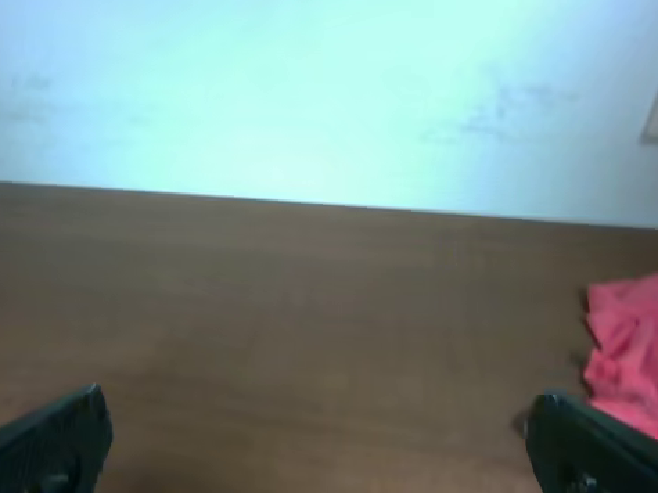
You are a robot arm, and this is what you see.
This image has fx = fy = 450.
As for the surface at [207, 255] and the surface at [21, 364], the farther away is the surface at [207, 255].
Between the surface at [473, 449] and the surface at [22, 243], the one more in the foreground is the surface at [473, 449].
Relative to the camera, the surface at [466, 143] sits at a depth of 25.4 inches.
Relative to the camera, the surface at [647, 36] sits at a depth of 21.4 inches.
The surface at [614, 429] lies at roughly 2.9 inches from the camera.
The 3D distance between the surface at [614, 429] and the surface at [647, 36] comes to 25.4 inches.
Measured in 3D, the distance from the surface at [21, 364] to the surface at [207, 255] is 9.3 inches.
